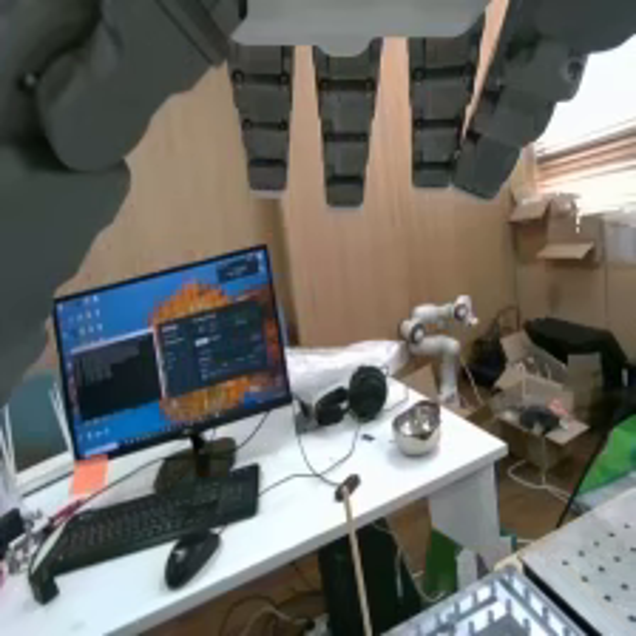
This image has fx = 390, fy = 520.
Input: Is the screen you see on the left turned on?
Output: Yes, it's on.
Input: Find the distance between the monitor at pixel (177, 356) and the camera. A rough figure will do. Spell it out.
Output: Nine hundred ninety-six millimetres
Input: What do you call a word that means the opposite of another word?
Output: An antonym.
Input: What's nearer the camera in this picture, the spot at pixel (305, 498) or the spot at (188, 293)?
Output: The spot at pixel (305, 498)
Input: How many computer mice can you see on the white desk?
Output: There is one computer mouse on the desk.
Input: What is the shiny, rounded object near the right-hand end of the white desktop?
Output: A silver metal bowl.
